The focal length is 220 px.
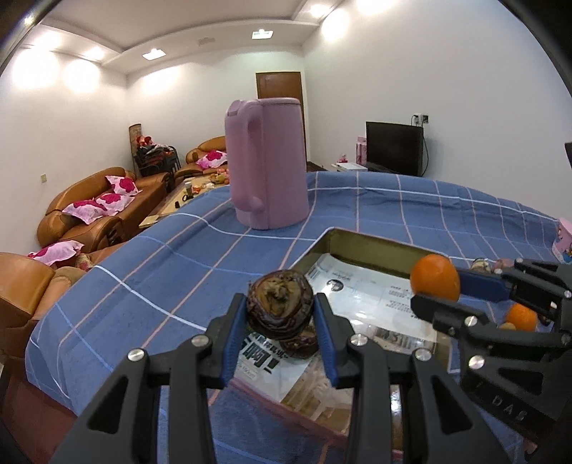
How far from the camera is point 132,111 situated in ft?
9.817

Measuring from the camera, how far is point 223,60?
9.685 feet

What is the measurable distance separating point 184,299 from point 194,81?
176.85 inches

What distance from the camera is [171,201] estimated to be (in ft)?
5.545

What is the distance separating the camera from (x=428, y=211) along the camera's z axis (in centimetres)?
35.4

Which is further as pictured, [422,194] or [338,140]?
[338,140]

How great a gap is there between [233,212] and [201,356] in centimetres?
36.8

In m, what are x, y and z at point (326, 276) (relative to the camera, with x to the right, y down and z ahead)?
(0.053, 0.037, 0.242)

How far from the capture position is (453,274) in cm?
10.5

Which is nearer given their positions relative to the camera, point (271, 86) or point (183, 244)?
point (183, 244)

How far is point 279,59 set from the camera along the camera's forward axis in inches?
123.70

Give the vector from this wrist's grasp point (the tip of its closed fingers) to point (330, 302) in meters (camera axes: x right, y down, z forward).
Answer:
(0.052, 0.024, 0.080)

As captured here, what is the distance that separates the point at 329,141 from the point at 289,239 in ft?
11.241

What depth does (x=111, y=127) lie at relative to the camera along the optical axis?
249.9cm

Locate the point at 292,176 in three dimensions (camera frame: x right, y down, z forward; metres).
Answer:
(0.021, -0.111, 0.346)

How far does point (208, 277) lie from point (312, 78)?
422.8cm

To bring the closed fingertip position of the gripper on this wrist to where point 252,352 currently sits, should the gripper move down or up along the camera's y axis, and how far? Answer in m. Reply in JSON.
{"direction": "down", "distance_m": 0.052}

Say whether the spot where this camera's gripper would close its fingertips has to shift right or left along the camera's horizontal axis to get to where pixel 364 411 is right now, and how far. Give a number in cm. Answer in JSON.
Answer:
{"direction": "right", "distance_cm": 2.3}

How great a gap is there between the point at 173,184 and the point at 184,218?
3.314 metres

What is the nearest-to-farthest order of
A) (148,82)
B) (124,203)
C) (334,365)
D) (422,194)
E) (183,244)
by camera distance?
(334,365), (183,244), (422,194), (124,203), (148,82)

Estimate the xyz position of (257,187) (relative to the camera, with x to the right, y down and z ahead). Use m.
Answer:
(-0.034, -0.087, 0.328)

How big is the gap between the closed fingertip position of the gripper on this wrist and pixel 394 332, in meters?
0.121

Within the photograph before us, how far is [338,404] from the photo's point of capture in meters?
0.121

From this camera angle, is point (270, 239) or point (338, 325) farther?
point (270, 239)

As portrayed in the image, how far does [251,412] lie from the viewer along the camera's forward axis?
0.121 metres

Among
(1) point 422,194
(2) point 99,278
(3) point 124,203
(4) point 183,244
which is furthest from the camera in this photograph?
(3) point 124,203

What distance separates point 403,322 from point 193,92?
4534 millimetres
